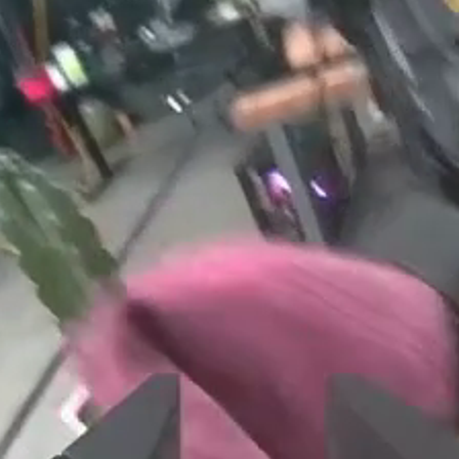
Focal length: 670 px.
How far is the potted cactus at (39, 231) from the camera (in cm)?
49.8
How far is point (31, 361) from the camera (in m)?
2.98
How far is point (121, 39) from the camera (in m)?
4.60
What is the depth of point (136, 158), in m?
4.94
